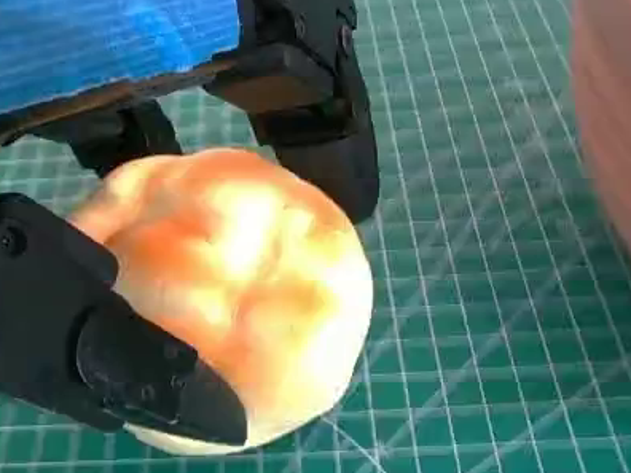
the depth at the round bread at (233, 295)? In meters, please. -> 0.125 meters.
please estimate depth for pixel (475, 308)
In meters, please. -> 0.185 meters.
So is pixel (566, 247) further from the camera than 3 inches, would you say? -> Yes.
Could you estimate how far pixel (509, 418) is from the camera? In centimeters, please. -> 16.5 centimeters.
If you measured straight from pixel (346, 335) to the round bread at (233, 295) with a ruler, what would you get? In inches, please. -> 1.0 inches.
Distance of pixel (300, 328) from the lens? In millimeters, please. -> 126 millimeters.
